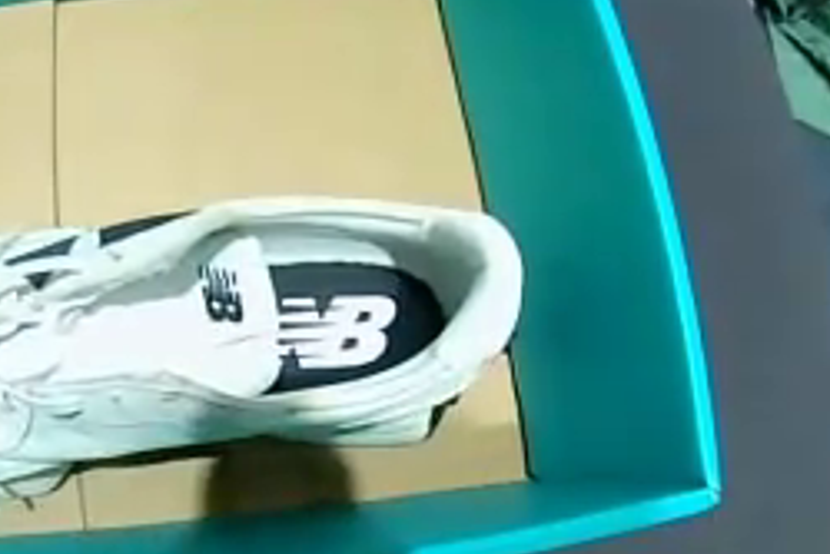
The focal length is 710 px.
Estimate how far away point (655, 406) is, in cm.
22.7
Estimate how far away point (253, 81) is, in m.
0.332
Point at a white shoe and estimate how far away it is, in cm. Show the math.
Pixel: (147, 346)
Endpoints: (152, 223), (167, 451)
Size in pixels = √((167 - 152)² + (451 - 223)²) = 228 px
True size ≈ 7.5 cm
Distance from the camera = focal length · true size / size in pixels = 710 · 7.5 / 228 = 23.4 cm
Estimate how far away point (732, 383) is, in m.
0.369
